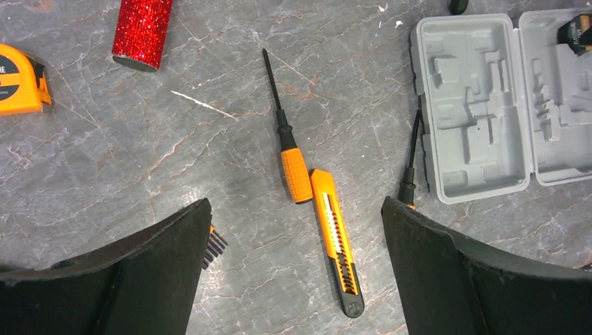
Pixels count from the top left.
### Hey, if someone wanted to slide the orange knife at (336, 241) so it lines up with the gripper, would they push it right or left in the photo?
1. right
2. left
2

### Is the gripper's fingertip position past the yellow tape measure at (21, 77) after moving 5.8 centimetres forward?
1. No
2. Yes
1

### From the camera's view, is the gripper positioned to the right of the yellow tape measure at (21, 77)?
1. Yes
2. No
1

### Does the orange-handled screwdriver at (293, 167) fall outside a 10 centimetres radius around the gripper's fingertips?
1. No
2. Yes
2

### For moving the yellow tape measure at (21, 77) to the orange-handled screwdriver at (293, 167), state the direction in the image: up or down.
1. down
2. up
1

